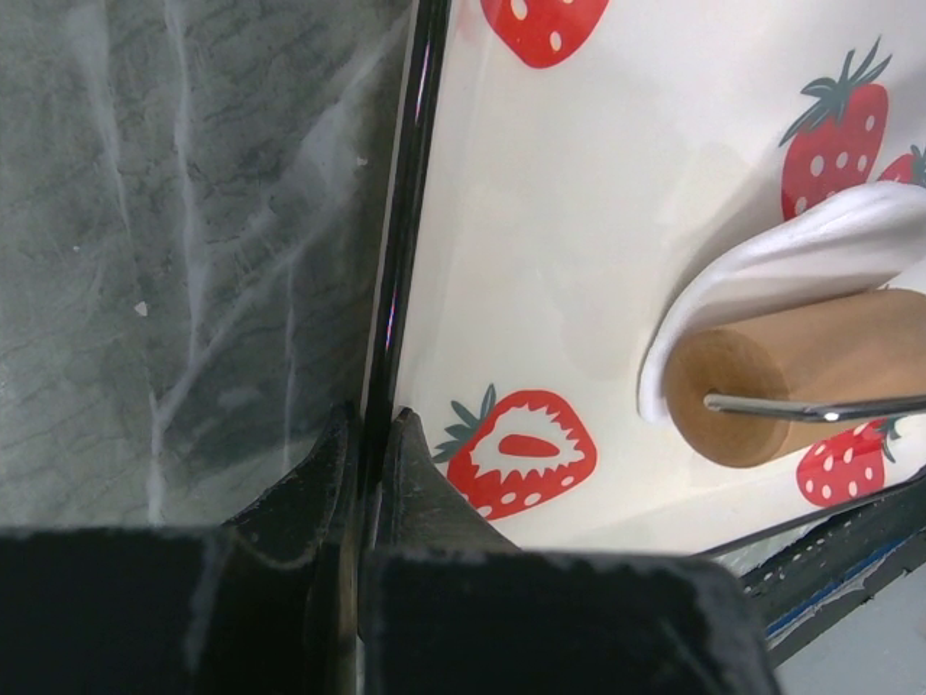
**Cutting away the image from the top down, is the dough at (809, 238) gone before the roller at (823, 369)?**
yes

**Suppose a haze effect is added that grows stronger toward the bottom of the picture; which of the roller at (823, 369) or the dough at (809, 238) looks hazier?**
the roller

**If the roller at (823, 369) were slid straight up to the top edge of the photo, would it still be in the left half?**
no

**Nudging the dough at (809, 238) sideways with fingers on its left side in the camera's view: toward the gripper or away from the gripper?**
away from the gripper

